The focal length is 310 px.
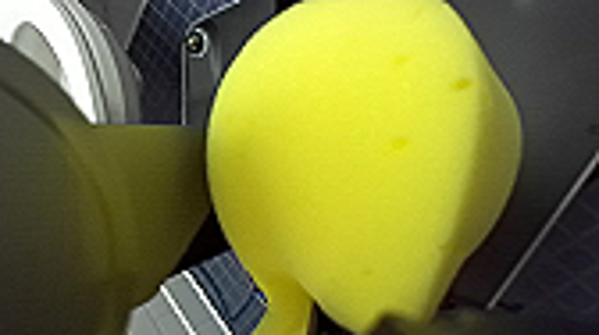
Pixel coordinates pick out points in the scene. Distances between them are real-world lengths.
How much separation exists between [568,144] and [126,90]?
63.3cm

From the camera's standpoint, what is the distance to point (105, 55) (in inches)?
21.56

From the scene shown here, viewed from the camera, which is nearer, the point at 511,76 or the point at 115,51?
the point at 511,76

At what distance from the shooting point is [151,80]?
1.10 m

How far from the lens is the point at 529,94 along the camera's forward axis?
1.084 ft

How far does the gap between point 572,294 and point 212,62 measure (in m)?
0.79

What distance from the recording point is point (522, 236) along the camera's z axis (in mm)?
348

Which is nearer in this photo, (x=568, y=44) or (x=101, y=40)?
(x=568, y=44)

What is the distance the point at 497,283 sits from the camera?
36.5cm

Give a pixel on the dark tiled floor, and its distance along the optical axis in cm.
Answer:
(554, 258), 57.9 cm

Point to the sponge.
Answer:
(365, 169)

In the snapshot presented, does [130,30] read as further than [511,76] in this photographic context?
Yes

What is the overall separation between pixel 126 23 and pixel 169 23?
0.20 m

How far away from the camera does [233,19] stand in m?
0.55

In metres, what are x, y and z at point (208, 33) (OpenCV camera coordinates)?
(-0.151, -0.251, 0.571)

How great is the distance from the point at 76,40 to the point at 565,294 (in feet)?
3.27

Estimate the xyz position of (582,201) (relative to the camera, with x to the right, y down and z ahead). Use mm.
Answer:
(518, 55, 548)

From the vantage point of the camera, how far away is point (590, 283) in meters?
0.56

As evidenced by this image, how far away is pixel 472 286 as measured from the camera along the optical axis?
0.38 metres
